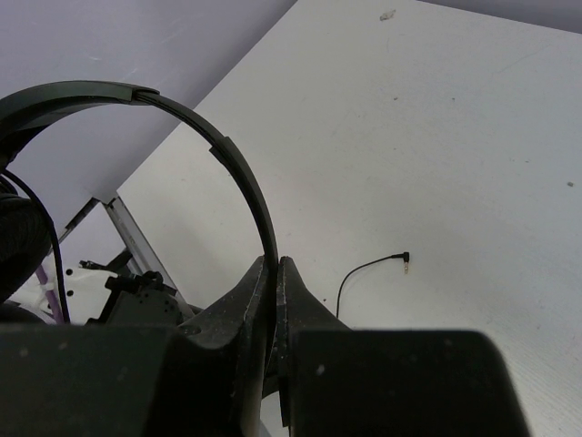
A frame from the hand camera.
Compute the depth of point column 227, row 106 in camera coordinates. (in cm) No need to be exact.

around 79 cm

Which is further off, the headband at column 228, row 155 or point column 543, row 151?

point column 543, row 151

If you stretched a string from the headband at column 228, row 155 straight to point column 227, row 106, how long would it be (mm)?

around 724 mm

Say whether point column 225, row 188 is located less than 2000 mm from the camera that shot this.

yep

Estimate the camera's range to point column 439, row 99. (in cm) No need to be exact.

around 56 cm

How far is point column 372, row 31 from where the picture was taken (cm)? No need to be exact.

around 70 cm

